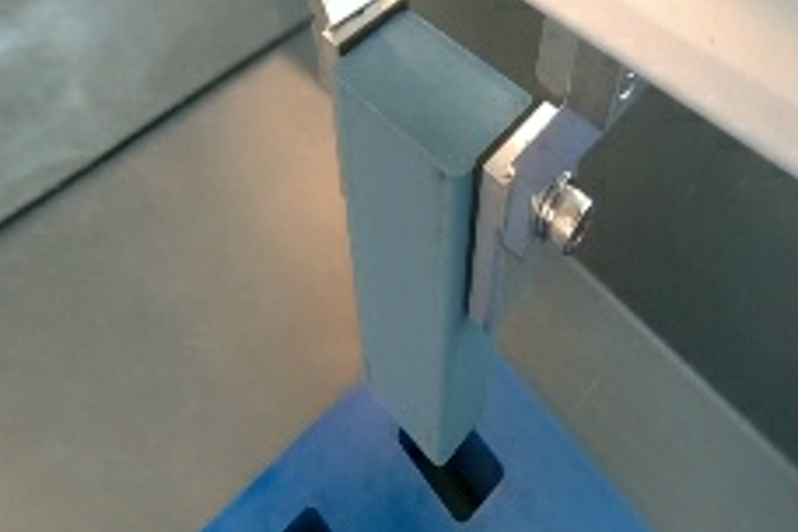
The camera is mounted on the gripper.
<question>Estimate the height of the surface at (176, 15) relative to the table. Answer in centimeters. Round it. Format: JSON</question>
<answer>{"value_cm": 3}</answer>
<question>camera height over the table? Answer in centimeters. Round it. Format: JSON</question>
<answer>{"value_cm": 27}</answer>
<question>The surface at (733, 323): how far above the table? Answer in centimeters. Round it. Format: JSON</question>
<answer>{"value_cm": 3}</answer>
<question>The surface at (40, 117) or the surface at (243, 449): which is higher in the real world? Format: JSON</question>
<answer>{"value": "surface at (40, 117)"}</answer>
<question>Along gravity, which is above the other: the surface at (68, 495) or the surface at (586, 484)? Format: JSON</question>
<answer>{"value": "surface at (586, 484)"}</answer>
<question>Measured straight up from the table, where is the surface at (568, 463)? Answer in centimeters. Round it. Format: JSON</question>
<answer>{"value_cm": 5}</answer>
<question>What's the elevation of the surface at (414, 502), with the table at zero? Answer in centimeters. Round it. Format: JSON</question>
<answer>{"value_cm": 5}</answer>
